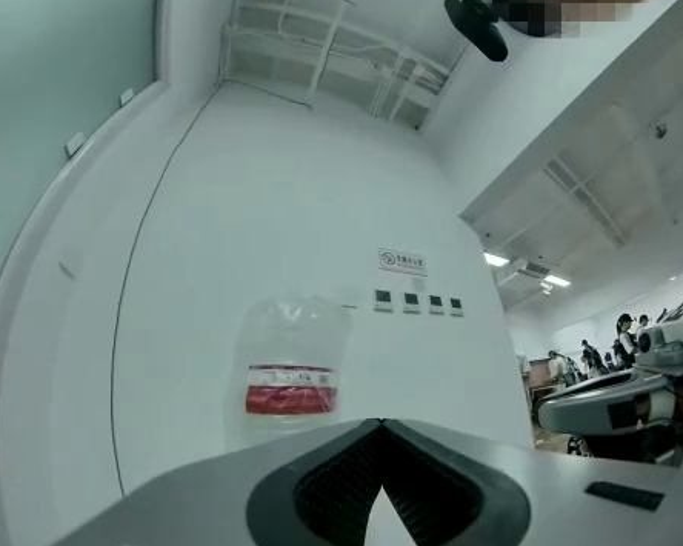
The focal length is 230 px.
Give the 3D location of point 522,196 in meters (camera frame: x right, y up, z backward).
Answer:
(2.813, 1.348, -2.970)

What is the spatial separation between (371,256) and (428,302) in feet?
1.14

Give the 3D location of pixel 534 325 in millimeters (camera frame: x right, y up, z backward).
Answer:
(5673, -1440, -5239)

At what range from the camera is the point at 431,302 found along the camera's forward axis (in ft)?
3.39

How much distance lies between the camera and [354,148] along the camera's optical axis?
1553 mm

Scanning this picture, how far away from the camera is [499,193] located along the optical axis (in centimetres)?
131.2

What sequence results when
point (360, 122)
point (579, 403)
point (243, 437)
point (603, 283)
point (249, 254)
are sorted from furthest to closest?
1. point (603, 283)
2. point (360, 122)
3. point (249, 254)
4. point (243, 437)
5. point (579, 403)

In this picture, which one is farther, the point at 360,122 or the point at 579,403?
the point at 360,122

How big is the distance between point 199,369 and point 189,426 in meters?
0.17

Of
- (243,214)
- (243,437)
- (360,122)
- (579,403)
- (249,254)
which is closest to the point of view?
(579,403)

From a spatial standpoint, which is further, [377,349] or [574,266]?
[574,266]

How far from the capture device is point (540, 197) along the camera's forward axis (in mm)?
2900

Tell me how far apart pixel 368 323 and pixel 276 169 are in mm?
909

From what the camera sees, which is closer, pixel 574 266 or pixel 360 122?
pixel 360 122

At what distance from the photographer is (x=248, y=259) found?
34.43 inches

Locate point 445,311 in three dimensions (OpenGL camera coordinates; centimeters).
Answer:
(49.8, -18.1, -102.6)

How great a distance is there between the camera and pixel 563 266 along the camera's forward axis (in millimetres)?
4321

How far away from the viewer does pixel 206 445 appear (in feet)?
1.70

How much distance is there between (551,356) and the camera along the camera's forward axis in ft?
15.36

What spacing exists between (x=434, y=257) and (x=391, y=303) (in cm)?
44.6

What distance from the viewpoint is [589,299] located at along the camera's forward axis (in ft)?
13.55

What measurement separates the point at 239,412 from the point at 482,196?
1.70 metres

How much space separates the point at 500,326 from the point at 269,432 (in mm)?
1267
